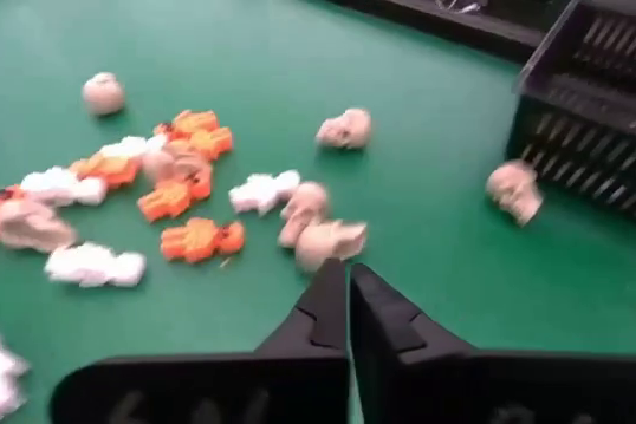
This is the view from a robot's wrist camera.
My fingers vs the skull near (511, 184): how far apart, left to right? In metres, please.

Right 0.092 metres

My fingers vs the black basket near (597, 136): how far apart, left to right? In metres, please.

Right 0.127 metres

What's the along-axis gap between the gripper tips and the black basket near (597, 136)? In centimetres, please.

9.0 centimetres

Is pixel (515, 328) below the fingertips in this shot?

Yes

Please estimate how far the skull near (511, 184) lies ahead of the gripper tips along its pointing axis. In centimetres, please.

9.5 centimetres

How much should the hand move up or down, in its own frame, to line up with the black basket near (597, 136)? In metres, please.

Up 0.026 metres

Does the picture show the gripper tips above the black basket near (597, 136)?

No

